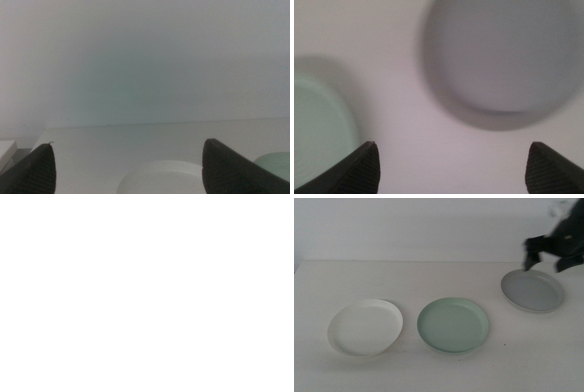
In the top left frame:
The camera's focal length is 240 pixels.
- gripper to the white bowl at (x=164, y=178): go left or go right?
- Right
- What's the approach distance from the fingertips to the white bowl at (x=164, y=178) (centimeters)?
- 26.5cm
